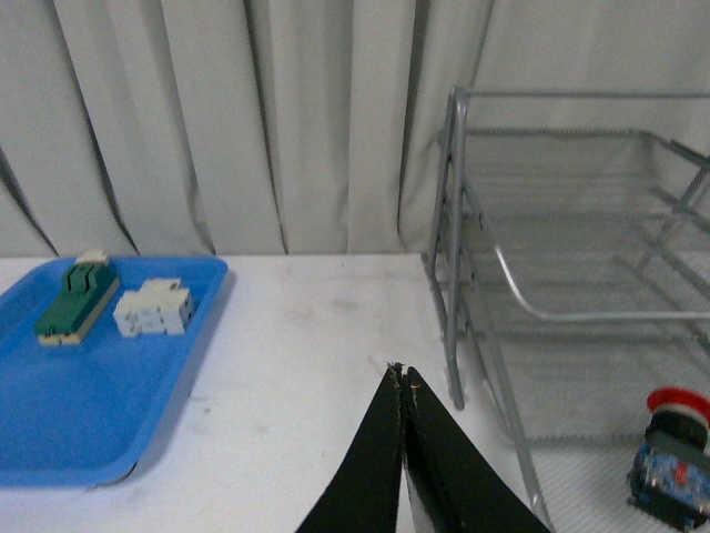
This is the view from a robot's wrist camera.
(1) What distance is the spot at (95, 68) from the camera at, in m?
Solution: 0.497 meters.
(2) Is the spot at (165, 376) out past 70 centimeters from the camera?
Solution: No.
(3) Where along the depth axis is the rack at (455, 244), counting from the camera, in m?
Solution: 0.441 meters.
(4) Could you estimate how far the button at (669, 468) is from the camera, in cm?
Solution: 24.3 centimeters.
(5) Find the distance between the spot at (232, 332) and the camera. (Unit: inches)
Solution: 20.6 inches.
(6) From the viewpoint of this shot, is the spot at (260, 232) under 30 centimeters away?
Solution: No.
